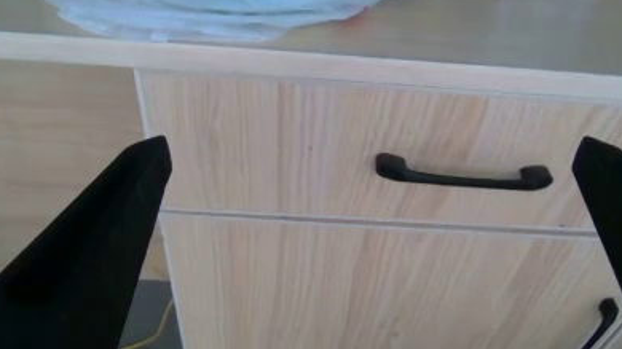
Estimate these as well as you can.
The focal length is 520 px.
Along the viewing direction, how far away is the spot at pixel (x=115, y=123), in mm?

1066 mm

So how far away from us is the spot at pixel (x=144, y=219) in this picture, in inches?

4.6 in

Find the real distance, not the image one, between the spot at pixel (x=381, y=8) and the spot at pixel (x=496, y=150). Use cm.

14.3 cm

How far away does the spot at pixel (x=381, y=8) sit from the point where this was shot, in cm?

39.2 cm

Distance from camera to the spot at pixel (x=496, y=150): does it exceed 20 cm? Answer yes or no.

yes

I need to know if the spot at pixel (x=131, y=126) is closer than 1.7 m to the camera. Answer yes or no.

yes

